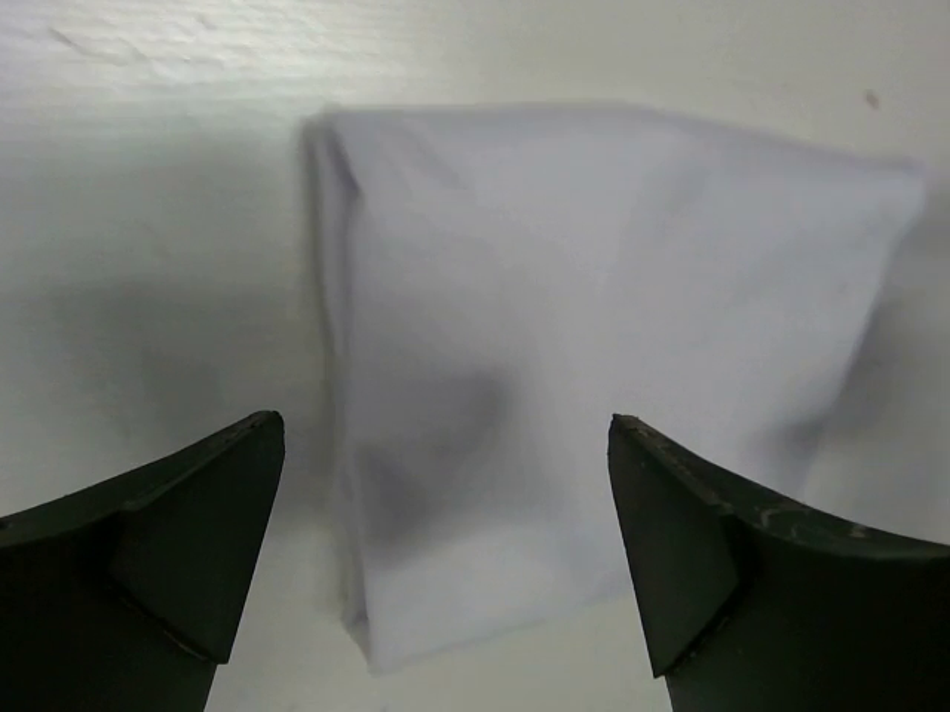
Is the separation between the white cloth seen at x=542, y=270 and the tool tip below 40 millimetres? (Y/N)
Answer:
N.
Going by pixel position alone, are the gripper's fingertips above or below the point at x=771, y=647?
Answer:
Above.
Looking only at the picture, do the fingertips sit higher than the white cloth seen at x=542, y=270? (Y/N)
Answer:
N.
